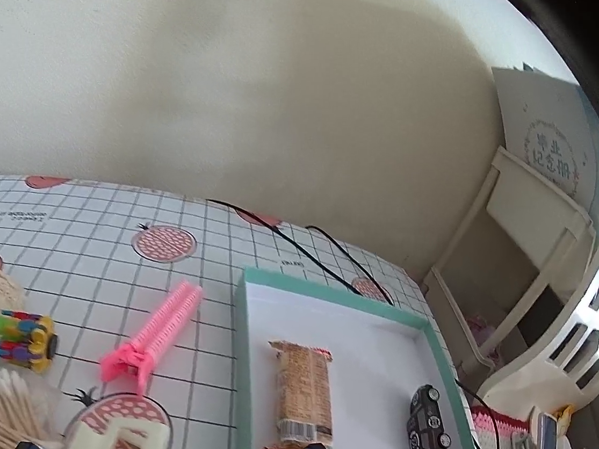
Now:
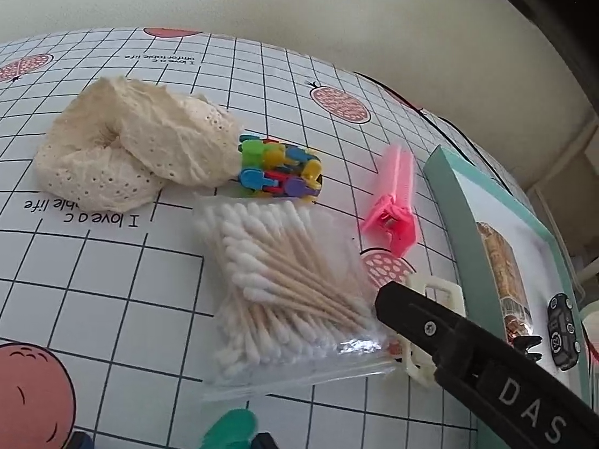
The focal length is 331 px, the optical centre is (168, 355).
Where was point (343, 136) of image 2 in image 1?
[141, 281]
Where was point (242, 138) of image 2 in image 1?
[2, 313]
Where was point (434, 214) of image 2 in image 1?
[226, 343]
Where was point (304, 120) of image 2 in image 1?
[107, 270]
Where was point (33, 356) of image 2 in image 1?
out of view
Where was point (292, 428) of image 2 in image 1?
out of view
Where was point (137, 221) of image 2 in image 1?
out of view
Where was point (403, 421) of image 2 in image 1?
out of view
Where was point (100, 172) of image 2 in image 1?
out of view
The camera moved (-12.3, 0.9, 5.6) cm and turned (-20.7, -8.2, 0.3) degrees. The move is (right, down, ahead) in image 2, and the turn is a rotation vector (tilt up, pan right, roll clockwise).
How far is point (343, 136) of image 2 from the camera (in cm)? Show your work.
Match in image 1: (141, 281)
Lens distortion: too large to triangulate
Estimated depth ~ 19.0 cm
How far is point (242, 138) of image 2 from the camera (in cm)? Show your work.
Match in image 1: (2, 313)
Lens distortion: too large to triangulate
Estimated depth ~ 14.0 cm
